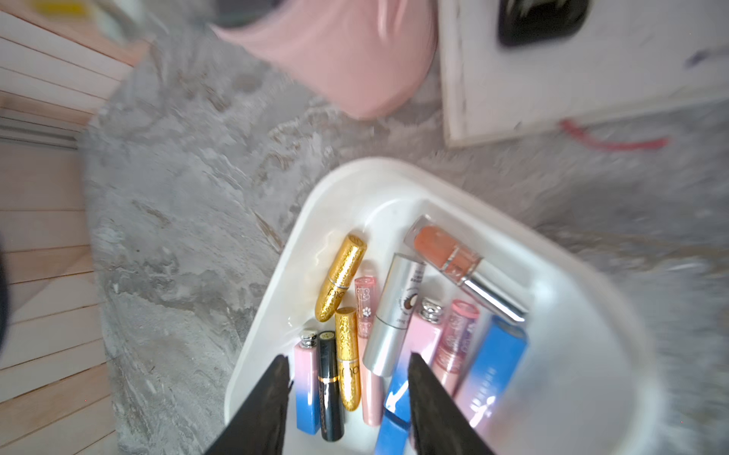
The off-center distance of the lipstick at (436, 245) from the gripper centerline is 5.4 centimetres to the right.
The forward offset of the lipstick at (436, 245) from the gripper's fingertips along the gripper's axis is 7.9 centimetres.
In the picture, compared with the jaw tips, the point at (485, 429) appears lower.
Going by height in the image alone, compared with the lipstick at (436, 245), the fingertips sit lower.
